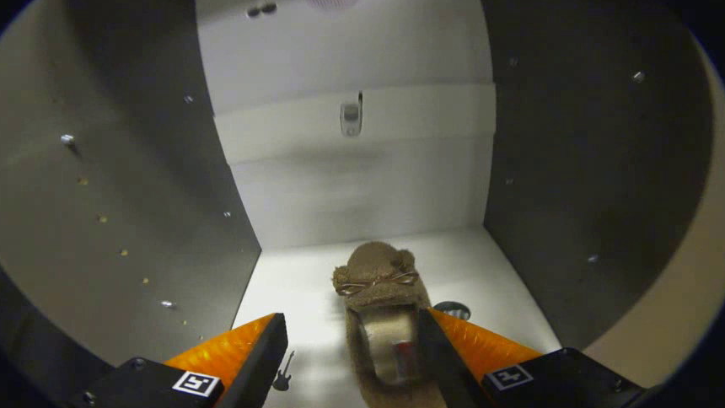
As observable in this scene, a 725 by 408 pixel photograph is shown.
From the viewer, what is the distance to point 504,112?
0.284m

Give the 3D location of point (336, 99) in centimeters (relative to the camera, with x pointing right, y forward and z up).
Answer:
(-2.9, 29.6, 13.8)

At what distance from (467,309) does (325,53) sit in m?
0.363

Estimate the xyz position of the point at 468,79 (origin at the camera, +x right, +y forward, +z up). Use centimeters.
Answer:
(12.9, 28.4, 17.1)

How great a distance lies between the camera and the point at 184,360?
77mm

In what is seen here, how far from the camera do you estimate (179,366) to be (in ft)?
0.236

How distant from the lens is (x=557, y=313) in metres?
0.212

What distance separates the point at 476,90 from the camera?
29.1 cm

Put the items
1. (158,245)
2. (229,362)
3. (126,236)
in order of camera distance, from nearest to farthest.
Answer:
(229,362) → (126,236) → (158,245)

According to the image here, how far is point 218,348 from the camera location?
0.303 feet

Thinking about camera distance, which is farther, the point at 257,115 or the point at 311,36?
the point at 257,115

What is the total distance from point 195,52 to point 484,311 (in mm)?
476

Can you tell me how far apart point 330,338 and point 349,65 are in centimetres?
34.1

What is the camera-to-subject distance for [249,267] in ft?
1.159

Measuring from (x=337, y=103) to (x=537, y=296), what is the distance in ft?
1.136

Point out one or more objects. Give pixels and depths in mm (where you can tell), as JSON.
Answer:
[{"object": "open cabinet", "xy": [346, 166], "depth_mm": 343}, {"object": "slipper", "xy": [387, 310]}]

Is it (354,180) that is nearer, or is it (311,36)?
(311,36)

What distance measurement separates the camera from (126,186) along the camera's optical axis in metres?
0.148
